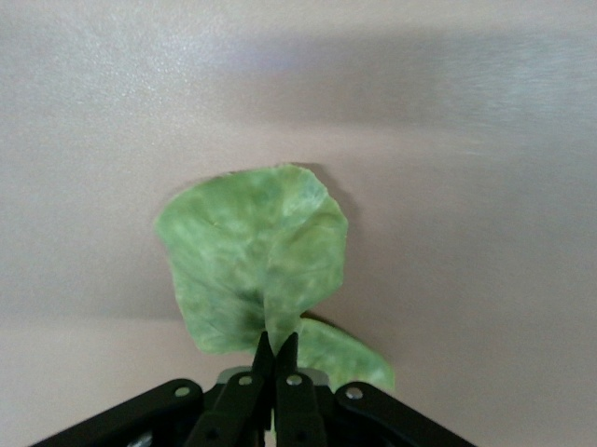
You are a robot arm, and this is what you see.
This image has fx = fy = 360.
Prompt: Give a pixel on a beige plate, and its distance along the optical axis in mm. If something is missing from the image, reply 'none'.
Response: none

Prompt: Can you see the leaf? (yes/no)
Response: Yes.

Prompt: point (213, 337) further than 400mm from cam
(yes/no)
Response: No.

